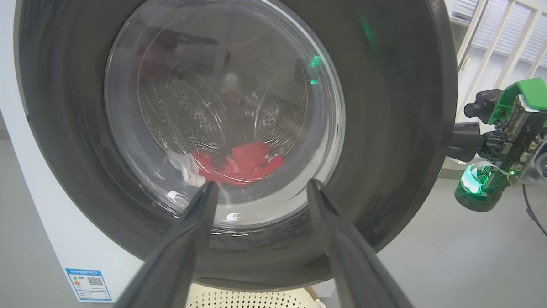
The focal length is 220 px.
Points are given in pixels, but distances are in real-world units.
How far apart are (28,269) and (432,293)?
1.136 metres

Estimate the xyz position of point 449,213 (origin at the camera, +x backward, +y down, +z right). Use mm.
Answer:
(-1074, 293, 871)

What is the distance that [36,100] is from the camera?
235 mm

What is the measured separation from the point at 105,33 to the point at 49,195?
10.73 inches

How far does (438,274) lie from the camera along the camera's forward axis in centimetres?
71.7

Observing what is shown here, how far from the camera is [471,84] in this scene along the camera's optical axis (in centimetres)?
138.8

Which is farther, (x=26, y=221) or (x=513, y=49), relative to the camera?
(x=513, y=49)

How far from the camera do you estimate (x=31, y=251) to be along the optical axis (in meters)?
0.558

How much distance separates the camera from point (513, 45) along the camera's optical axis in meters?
1.259

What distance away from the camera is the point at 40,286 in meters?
0.481

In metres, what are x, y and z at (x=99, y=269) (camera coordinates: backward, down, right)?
(-0.412, 0.229, -0.344)

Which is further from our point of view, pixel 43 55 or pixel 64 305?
pixel 64 305

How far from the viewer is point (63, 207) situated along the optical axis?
0.344 meters

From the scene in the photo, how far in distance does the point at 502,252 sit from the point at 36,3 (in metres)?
1.464

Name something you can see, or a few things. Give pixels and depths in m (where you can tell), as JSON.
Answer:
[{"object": "clothes", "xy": [243, 163]}, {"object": "white railing", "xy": [502, 29], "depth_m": 1.199}]

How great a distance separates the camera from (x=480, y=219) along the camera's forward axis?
105.8 centimetres

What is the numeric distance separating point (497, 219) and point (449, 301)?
76.6 centimetres

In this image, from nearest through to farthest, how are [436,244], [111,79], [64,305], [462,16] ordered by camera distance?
[111,79] < [64,305] < [436,244] < [462,16]
